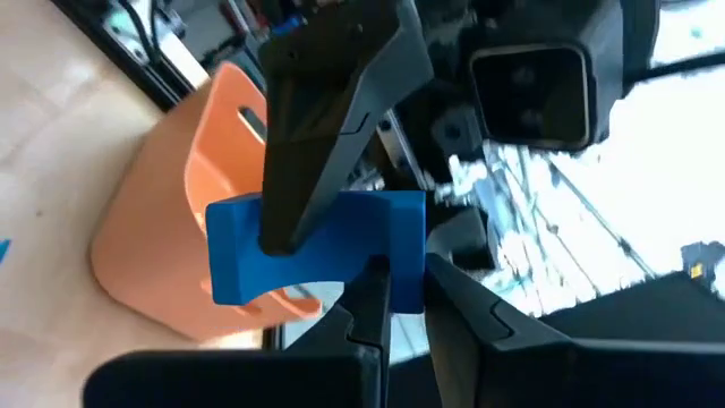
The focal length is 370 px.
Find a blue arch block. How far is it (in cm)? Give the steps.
Location: (374, 221)
Edges: (210, 252), (424, 252)
Size in pixels = 424 - 210 = 214 px
Physical size ≈ 6.2 cm
Depth = focal length · physical size / size in pixels = 370 · 6.2 / 214 = 10.7 cm
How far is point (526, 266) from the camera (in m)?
3.422
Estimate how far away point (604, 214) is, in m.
3.181
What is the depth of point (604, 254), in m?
3.036
